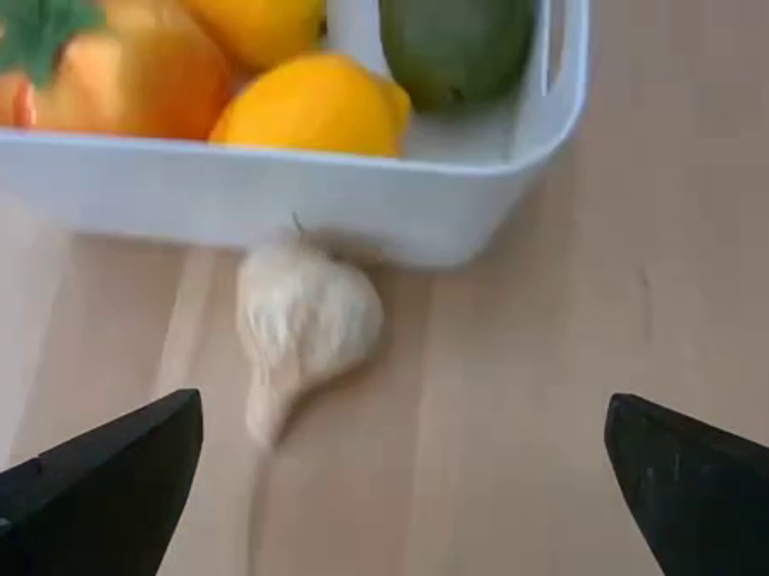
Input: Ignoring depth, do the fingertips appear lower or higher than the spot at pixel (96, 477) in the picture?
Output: Higher.
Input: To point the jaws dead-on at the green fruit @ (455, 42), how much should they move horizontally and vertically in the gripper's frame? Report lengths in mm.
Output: 20 mm right, 77 mm up.
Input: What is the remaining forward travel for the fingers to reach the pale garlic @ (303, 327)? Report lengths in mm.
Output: ~55 mm.
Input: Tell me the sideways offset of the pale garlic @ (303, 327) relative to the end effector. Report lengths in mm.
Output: 27 mm left.
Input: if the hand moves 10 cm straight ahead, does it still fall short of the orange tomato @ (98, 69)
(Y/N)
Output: N.
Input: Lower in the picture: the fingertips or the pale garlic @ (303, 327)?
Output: The fingertips.
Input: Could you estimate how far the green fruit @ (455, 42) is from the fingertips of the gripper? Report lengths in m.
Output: ~0.125 m.
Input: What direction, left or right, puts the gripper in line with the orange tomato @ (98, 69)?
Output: Left.
